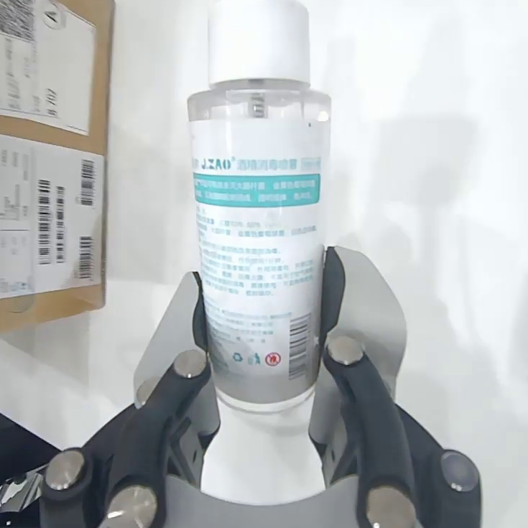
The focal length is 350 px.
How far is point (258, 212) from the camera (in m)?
0.09
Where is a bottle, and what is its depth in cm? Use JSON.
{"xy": [261, 124], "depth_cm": 8.2}
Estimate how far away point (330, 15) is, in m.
0.18
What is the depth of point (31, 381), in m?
0.36
